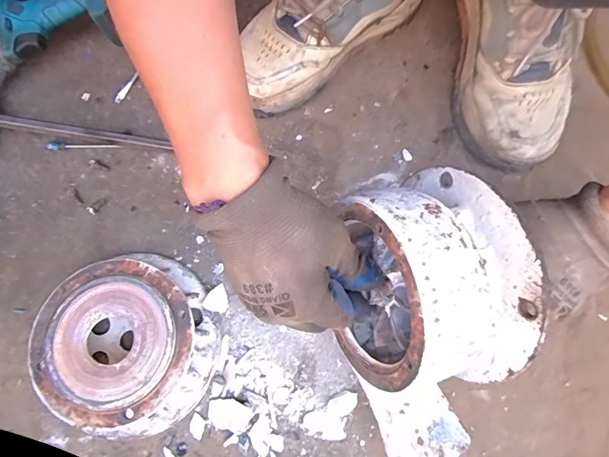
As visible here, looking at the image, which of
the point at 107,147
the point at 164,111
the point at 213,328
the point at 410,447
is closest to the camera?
the point at 164,111

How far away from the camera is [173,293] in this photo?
357 millimetres

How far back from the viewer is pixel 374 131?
0.47 meters

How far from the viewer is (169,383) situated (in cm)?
33.6

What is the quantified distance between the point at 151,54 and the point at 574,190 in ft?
1.42

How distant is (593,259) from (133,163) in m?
0.43

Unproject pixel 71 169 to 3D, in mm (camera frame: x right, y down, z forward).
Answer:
(-261, -66, 447)

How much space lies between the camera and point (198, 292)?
399 millimetres

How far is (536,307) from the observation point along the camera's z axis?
0.875ft

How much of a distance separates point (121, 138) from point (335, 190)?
23.6 cm

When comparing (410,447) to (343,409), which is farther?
(343,409)

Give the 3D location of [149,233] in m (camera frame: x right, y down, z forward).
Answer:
(-0.164, 0.005, 0.424)

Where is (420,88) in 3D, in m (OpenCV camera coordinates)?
(0.133, -0.161, 0.481)

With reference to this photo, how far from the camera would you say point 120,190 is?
1.432 ft

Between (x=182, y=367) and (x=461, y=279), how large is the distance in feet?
0.76

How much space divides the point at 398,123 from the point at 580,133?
0.637 ft

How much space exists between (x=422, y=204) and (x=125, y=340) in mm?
300

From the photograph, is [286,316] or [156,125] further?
[156,125]

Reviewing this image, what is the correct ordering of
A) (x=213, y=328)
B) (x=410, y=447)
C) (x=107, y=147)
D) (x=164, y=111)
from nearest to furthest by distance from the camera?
(x=164, y=111) < (x=410, y=447) < (x=213, y=328) < (x=107, y=147)

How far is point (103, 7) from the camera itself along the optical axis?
1.349 feet

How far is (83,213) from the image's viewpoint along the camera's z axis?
429 mm

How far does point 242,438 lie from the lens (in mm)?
368

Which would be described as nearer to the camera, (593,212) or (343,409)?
(593,212)
